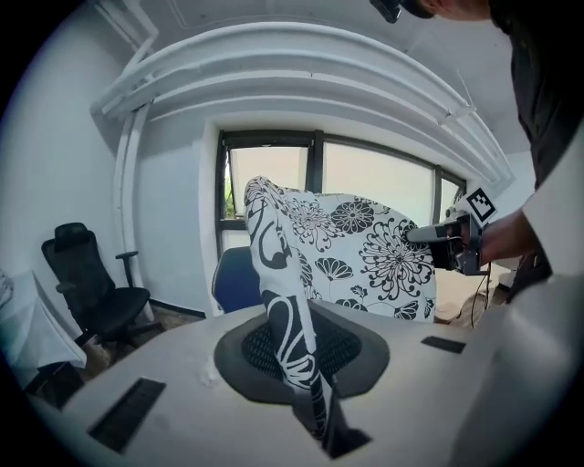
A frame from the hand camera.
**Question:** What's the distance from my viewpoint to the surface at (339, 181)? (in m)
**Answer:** 1.042 m

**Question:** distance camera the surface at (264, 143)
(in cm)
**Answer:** 97.9 cm

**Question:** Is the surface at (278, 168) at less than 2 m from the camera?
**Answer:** Yes

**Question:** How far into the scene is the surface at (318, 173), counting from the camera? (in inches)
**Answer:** 39.8 in

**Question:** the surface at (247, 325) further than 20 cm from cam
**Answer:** No

